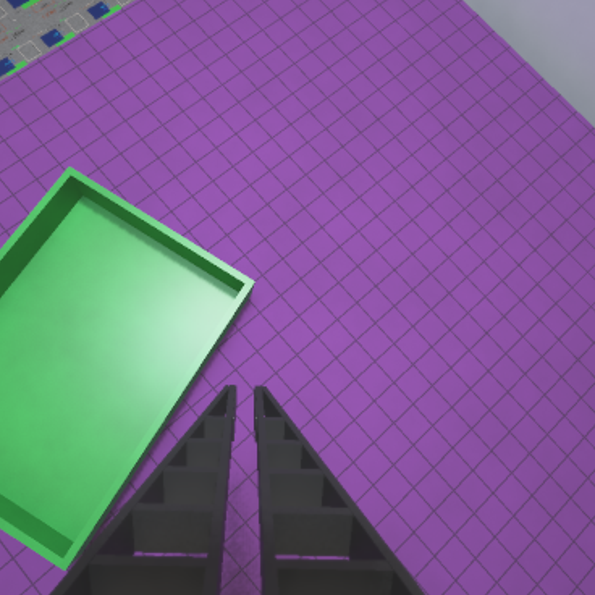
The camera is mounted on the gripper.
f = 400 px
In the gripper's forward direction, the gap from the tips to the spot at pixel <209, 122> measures 241 mm.
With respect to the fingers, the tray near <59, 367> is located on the left.
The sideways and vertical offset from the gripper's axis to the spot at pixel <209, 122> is 33 mm left and 148 mm up.
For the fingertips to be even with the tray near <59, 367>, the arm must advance 134 mm.
